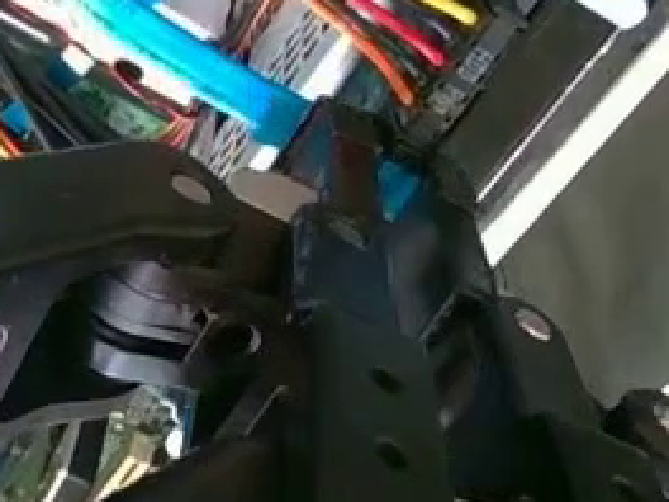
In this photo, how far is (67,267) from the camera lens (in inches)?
3.72

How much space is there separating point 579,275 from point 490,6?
0.128 metres

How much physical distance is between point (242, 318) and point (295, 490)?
3.1cm

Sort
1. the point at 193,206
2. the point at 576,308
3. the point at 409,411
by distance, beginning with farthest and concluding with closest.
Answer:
the point at 576,308, the point at 193,206, the point at 409,411

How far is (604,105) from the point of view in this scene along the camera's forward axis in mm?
158

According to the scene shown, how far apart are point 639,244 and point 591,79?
93 millimetres

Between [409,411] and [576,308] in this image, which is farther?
[576,308]

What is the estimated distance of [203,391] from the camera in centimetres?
10.7

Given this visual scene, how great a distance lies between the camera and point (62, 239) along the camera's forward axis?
94 millimetres

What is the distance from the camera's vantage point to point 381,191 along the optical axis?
14.4cm

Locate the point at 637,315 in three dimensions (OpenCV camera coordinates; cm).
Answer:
(6.7, 1.4, 22.6)

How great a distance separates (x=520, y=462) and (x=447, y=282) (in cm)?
3.3

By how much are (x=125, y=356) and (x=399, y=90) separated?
0.065m

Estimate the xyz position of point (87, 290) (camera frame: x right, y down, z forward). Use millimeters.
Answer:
(-26, 4, 105)

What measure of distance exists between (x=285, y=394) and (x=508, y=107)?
0.275 ft

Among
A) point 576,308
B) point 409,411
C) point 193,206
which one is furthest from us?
point 576,308

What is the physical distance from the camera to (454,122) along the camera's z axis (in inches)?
6.34

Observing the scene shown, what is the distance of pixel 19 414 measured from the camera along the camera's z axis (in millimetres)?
103

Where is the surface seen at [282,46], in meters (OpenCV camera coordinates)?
(-0.011, -0.042, 0.207)

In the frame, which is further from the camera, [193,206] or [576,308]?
[576,308]

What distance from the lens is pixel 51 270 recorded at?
3.66 inches

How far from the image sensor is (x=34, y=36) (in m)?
0.252
